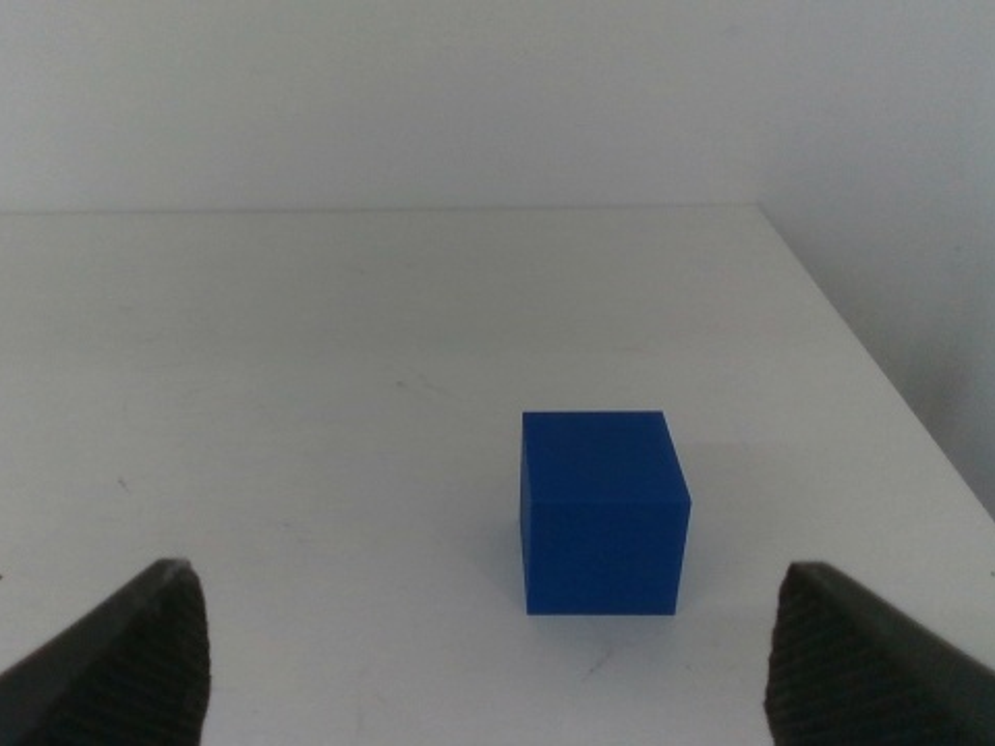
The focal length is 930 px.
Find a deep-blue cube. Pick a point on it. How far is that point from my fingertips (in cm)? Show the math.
Where the fingertips would meet: pixel (487, 630), depth ≈ 11.9 cm
Deep-blue cube: pixel (606, 504), depth ≈ 29.3 cm
Forward = object depth - fingertip depth = 29.3 - 11.9 = 17.4 cm
Right of the fingertips ≈ 4.8 cm
Down from the fingertips ≈ 0.8 cm
Straight-line distance = √(forward² + right² + down²) = √(17.4² + 4.8² + 0.8²) = 18.1 cm
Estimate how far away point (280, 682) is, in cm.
29.8
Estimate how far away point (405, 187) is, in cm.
63.4
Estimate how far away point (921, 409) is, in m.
0.68
